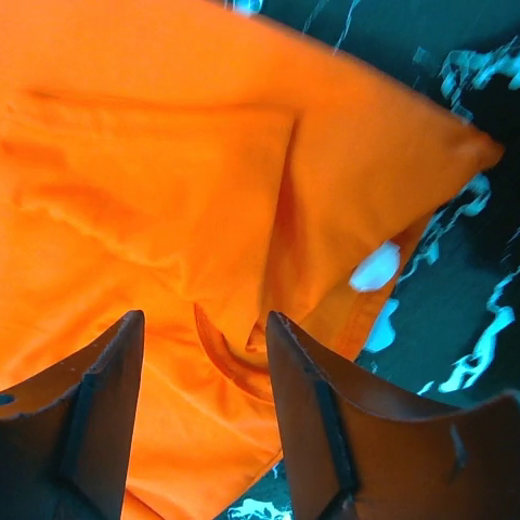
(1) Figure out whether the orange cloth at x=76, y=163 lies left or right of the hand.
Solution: Hmm, left.
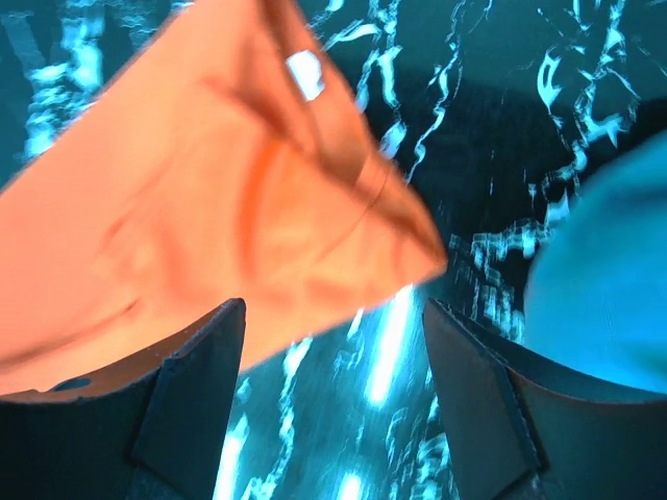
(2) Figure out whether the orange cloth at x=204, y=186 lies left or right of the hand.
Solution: Hmm, left.
